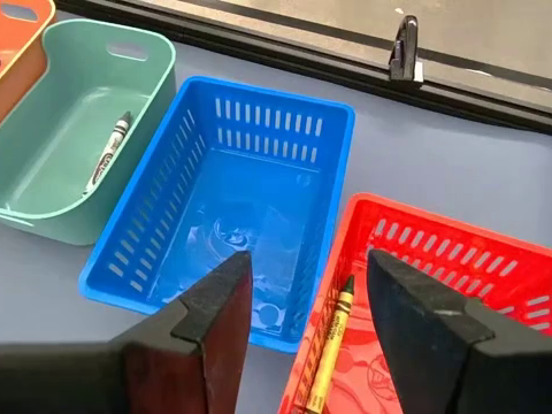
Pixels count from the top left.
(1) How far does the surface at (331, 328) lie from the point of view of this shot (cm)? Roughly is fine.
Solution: Roughly 21 cm from the viewpoint.
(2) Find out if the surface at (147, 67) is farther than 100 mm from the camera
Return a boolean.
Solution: true
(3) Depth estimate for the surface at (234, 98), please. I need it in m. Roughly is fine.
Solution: It's about 0.25 m away.
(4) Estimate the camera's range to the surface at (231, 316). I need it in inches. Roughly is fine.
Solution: 3 in or so.
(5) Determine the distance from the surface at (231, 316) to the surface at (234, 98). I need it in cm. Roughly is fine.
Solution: My estimate is 19 cm.
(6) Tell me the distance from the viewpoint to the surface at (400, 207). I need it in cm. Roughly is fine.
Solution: About 20 cm from the camera.
